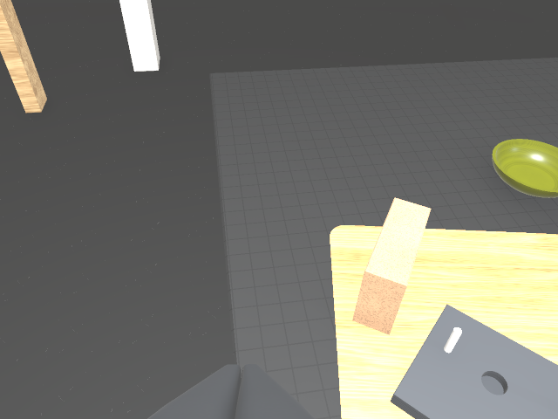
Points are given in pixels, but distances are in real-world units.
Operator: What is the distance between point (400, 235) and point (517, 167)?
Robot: 22.4 cm
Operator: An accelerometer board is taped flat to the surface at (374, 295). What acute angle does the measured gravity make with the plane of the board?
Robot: 0 degrees
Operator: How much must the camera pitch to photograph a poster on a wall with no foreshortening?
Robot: 43 degrees
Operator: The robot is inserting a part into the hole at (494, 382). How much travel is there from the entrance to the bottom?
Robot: 0.7 cm
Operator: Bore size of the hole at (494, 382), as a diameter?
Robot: 1.5 cm
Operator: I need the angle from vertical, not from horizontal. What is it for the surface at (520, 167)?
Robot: 87 degrees
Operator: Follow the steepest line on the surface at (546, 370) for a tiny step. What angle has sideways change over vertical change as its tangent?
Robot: 90 degrees
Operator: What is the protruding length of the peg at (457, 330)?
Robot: 2.2 cm
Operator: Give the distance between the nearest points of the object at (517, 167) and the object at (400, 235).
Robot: 13.0 cm
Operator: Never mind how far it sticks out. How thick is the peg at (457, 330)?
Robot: 0.5 cm
